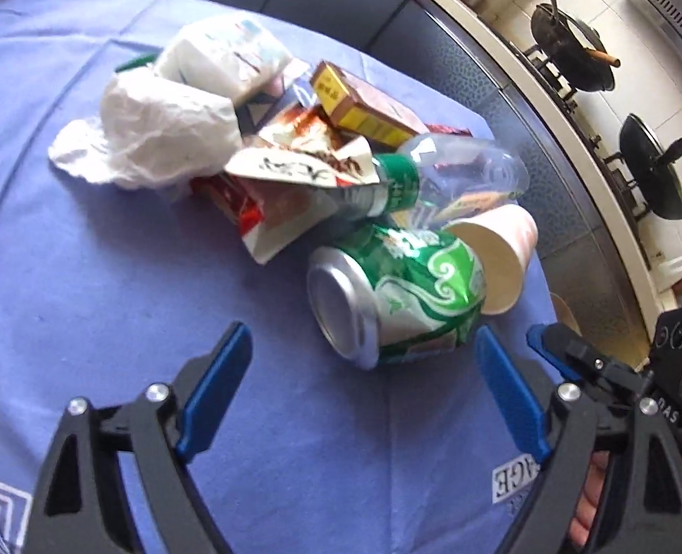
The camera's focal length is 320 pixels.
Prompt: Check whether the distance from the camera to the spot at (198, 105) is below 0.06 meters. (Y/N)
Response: N

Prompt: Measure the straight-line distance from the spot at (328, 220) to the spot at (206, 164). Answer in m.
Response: roughly 0.099 meters

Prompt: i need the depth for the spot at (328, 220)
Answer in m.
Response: roughly 0.214 meters

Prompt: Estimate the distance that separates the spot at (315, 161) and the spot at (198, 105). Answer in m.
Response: roughly 0.070 meters

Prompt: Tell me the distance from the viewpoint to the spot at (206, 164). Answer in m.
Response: roughly 0.133 meters

